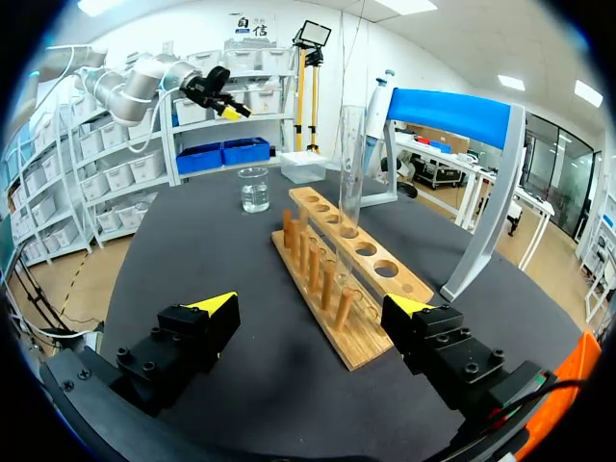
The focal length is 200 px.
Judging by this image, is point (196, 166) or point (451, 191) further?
point (451, 191)

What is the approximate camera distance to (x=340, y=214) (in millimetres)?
204

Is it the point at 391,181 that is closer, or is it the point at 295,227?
the point at 295,227

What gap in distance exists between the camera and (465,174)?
9.949ft

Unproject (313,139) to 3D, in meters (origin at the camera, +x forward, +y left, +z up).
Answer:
(1.934, -0.013, 0.867)

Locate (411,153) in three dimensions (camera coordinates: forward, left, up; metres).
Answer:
(2.918, -1.638, 1.173)

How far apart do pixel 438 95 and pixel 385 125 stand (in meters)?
0.162

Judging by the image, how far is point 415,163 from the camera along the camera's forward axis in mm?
2908

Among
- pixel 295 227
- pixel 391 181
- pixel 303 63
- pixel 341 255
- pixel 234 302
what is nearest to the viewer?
pixel 234 302

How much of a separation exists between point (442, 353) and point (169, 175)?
6.447 feet

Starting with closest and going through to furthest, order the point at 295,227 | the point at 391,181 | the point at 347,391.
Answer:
the point at 347,391 < the point at 295,227 < the point at 391,181

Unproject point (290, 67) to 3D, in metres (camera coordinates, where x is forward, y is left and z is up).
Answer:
(1.428, 0.197, 1.418)

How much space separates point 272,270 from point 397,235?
0.760 ft

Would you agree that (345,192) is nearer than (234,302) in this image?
No

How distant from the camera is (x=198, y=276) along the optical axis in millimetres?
255

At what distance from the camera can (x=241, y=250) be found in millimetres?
312

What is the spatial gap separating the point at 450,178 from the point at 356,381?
370.8 centimetres

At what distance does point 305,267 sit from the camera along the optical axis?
0.250 m

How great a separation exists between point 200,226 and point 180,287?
16.6 cm

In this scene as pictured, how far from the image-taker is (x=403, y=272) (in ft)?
0.510

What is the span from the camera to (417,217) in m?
0.418

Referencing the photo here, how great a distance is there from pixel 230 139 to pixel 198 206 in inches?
75.94

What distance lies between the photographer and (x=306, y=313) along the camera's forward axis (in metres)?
0.217
